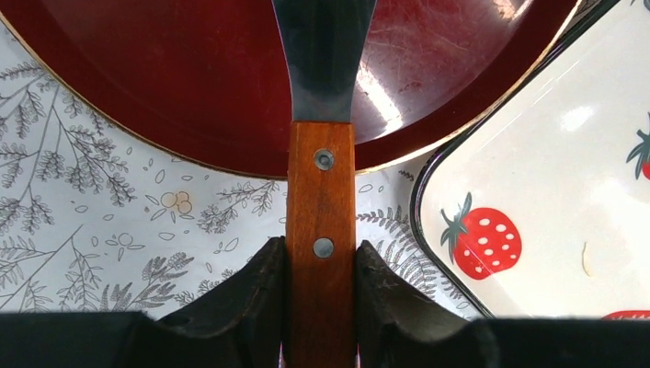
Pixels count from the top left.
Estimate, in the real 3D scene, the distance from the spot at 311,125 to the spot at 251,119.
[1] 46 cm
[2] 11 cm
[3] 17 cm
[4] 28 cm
2
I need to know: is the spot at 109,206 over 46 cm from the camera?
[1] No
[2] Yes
1
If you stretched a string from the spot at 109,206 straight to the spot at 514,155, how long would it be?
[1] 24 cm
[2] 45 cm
1
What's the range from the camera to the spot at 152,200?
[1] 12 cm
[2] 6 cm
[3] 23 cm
3
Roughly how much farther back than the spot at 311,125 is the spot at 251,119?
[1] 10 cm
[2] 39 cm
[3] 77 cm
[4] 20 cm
1
